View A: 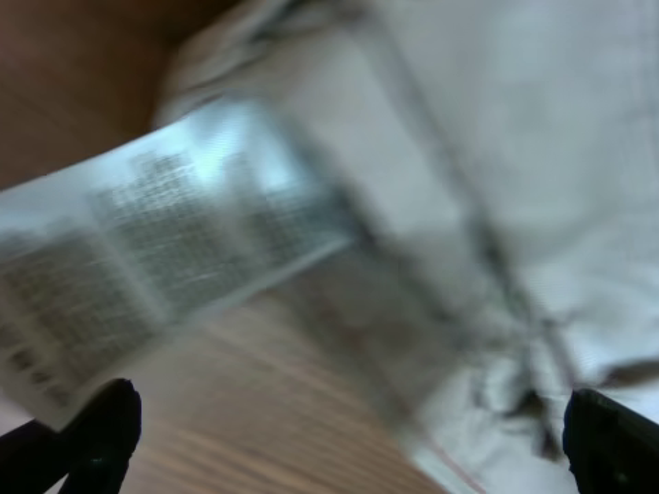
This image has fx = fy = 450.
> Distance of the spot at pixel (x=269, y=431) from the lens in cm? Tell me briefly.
20.1 cm, roughly.
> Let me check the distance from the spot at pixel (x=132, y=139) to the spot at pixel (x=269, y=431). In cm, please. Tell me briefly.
They're about 13.4 cm apart.
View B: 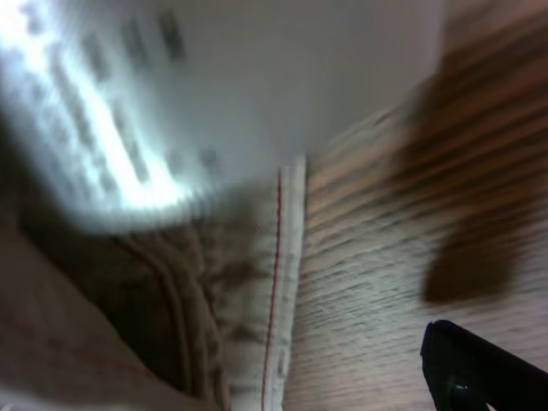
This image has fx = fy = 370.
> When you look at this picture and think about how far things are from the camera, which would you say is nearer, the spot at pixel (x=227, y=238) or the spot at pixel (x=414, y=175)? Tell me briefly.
The spot at pixel (x=414, y=175).
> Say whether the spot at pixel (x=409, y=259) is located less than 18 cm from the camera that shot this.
yep
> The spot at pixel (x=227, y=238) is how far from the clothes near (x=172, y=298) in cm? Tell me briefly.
It comes to 3.2 cm.
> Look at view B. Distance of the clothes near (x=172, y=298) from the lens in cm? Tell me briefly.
Somewhere near 12.7 cm.
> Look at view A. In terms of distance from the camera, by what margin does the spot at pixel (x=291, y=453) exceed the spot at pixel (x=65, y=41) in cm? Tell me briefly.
6.2 cm farther.
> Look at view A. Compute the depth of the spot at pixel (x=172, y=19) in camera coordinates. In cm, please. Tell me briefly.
That's 15.3 cm.
